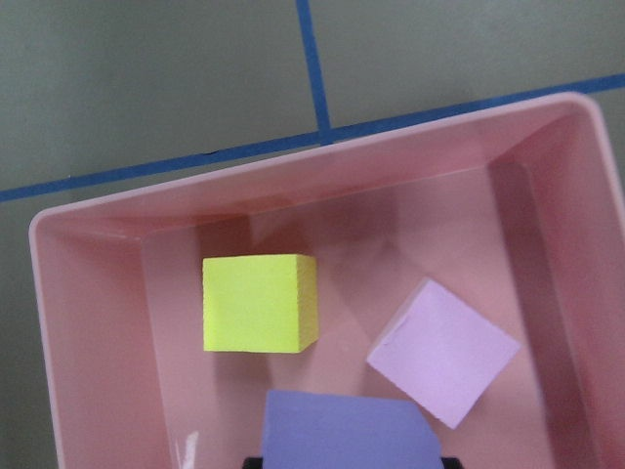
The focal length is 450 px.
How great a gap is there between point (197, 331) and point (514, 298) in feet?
0.712

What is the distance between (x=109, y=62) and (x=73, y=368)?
0.239 metres

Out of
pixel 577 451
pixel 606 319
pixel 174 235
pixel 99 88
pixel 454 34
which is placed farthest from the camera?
pixel 99 88

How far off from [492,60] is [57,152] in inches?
13.27

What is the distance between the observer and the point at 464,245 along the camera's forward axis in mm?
292

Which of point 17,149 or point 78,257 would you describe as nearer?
point 78,257

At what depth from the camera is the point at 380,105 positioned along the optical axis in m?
0.312

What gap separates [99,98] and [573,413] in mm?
405

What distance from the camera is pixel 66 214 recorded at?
10.32 inches

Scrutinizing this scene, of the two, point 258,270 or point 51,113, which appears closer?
point 258,270

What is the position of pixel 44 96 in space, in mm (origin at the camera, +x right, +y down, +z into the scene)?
(-222, -113, 372)

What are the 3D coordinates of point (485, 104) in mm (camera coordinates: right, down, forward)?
(114, -85, 298)

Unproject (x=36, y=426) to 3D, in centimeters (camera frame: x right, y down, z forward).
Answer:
(-21.6, 15.2, 35.1)

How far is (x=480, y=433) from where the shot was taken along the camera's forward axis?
0.283 metres

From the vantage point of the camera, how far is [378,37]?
0.316 m

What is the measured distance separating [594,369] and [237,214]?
9.56 inches

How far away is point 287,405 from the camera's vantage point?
0.634 ft

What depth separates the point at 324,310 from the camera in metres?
0.309

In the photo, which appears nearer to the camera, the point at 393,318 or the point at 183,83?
the point at 393,318

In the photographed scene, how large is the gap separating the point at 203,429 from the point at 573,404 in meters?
0.245

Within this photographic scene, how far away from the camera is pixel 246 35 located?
1.106 feet

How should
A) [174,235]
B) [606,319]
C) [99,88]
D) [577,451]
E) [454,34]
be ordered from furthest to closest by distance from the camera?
[99,88]
[174,235]
[454,34]
[577,451]
[606,319]

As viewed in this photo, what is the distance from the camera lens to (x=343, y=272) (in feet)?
1.009
